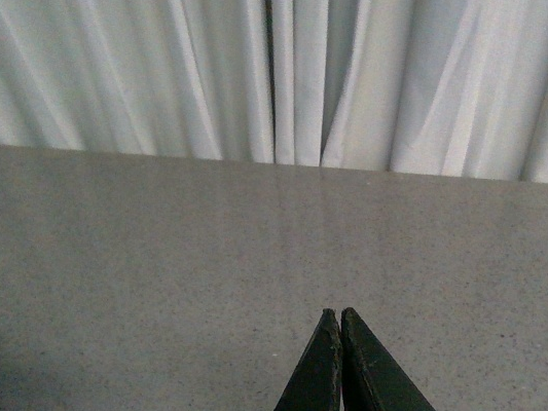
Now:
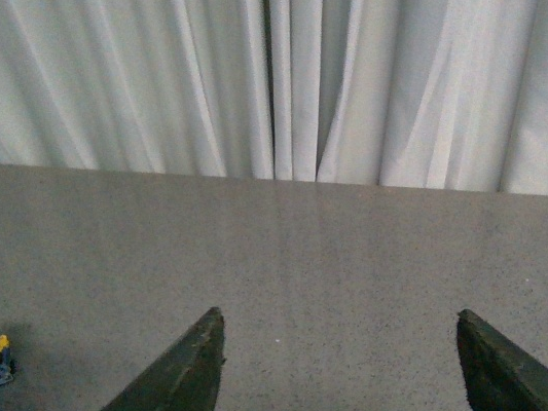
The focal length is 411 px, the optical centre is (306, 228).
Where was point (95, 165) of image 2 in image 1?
[79, 146]
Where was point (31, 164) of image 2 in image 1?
[11, 144]
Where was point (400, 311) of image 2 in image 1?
[415, 321]
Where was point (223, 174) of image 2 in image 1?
[219, 156]
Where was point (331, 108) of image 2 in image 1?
[338, 85]
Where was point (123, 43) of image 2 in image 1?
[106, 9]
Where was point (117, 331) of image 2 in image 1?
[93, 340]
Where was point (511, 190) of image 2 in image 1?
[537, 178]
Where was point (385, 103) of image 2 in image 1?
[398, 80]
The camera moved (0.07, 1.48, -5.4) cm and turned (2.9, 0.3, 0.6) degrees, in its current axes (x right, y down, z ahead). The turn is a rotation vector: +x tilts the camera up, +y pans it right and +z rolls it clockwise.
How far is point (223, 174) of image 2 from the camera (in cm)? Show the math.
Match in image 1: (219, 156)
Lens distortion: small
Without the rotation = (219, 156) rotated by (-2.9, -0.3, -0.6) degrees = (217, 178)
Parallax in x = 217 - 223 = -6 px, too small to triangulate
Depth by eye ≈ 71.0 cm
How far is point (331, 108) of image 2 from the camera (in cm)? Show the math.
Match in image 1: (338, 85)
Lens distortion: small
Without the rotation = (338, 85) rotated by (-2.9, -0.3, -0.6) degrees = (334, 108)
Parallax in x = 334 - 331 = 3 px, too small to triangulate
Depth by eye ≈ 59.2 cm
